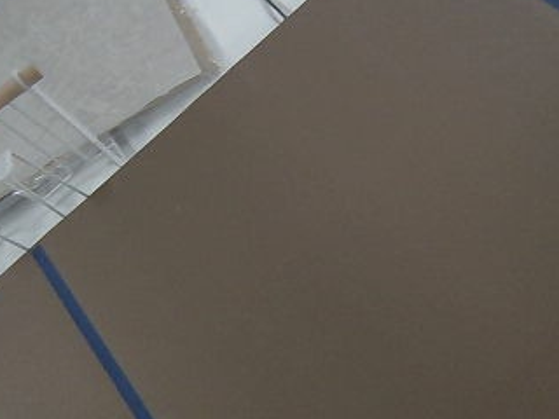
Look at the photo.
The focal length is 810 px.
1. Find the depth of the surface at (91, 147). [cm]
Approximately 78.5 centimeters
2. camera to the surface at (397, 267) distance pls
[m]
Approximately 0.531 meters
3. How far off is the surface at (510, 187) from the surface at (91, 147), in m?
Approximately 0.423 meters
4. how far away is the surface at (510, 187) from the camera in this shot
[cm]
Approximately 52.5 centimeters
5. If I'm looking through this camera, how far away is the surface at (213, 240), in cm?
Approximately 58.9 centimeters
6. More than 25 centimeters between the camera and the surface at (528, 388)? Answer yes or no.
Yes
